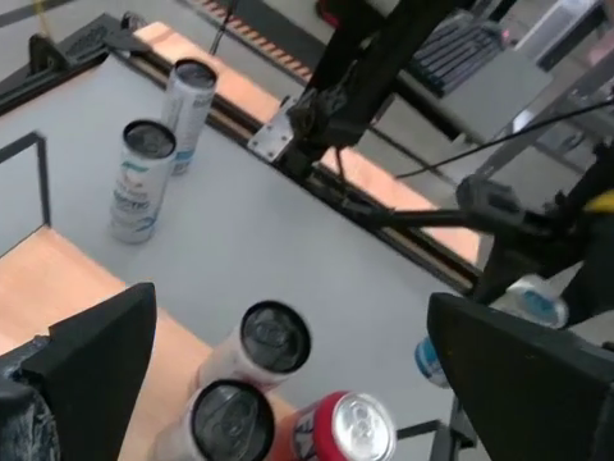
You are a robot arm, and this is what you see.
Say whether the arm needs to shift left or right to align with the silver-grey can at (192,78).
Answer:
left
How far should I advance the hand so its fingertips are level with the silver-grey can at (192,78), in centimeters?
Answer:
43 cm
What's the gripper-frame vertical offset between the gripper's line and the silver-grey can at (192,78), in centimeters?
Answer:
up 6 cm
